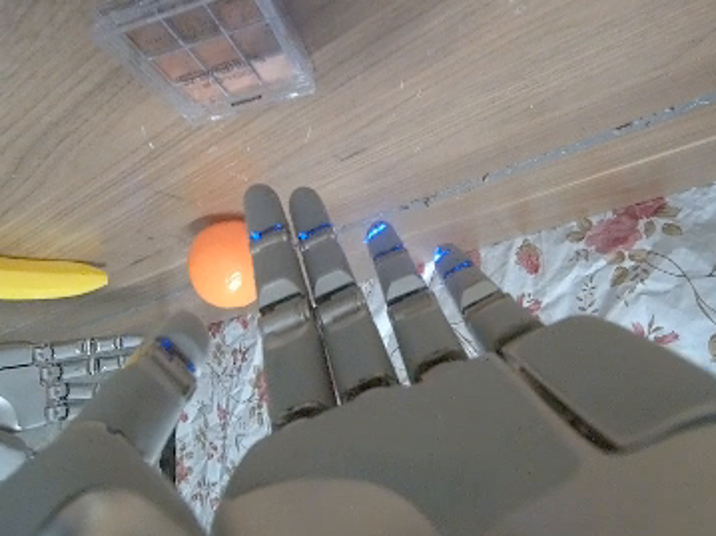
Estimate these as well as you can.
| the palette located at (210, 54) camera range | 20 centimetres |
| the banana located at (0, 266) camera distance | 40 centimetres |
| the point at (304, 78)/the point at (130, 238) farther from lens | the point at (130, 238) |
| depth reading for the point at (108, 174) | 30 centimetres |
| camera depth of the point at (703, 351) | 50 centimetres |
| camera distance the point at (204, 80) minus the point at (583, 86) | -8 centimetres |
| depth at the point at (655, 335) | 53 centimetres |
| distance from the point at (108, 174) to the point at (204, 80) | 13 centimetres |
